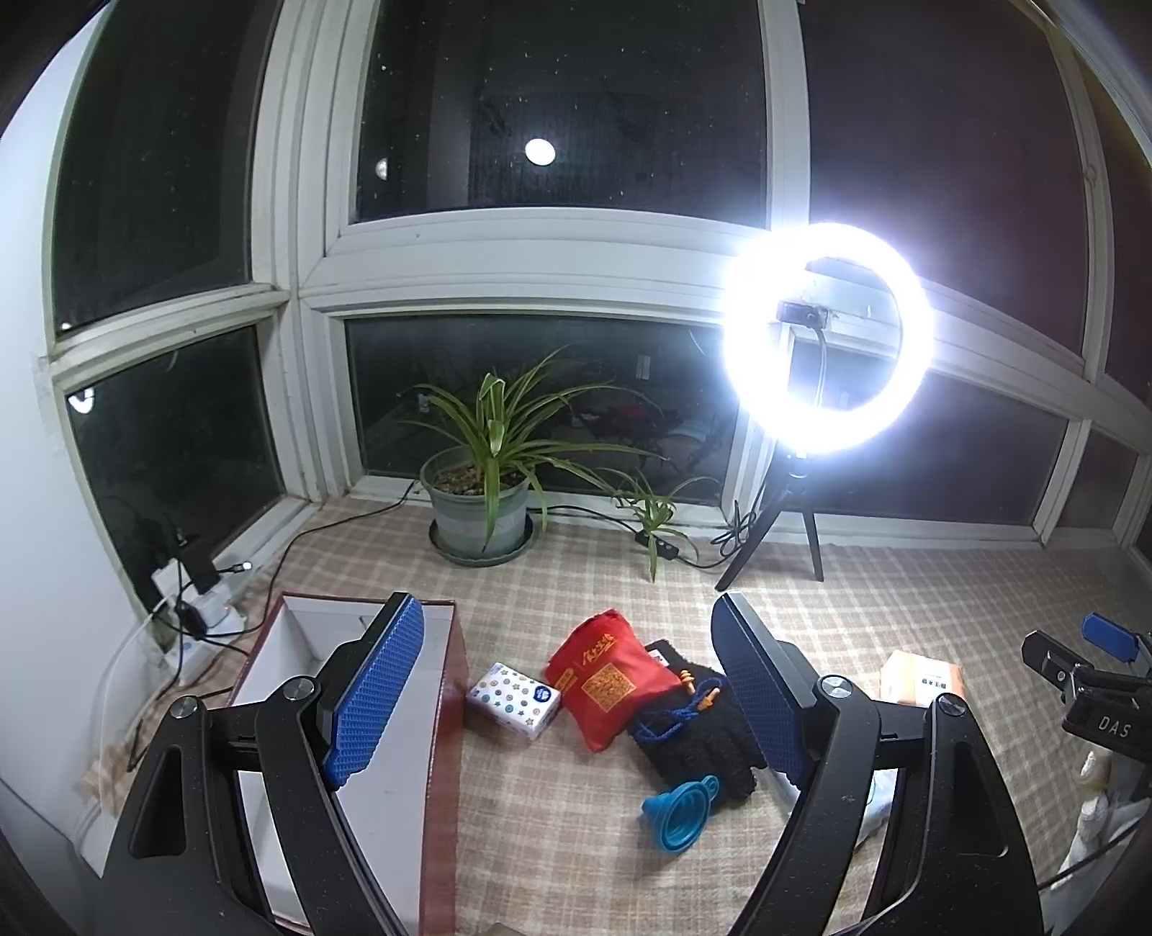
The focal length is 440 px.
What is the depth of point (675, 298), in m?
0.518
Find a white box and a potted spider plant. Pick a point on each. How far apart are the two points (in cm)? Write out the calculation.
White box: at (510, 697), depth ~ 37.3 cm
Potted spider plant: at (654, 511), depth ~ 59.0 cm
Gap across the image ~ 23.1 cm
Depth gap = 59.0 - 37.3 = 21.7 cm
Total distance = sqrt(gap across the image**2 + depth gap**2) = sqrt(23.1**2 + 21.7**2) = 31.7 cm
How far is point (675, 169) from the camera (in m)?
0.462
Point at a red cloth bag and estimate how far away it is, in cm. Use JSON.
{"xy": [602, 674], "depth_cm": 37.2}
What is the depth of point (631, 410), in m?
0.650
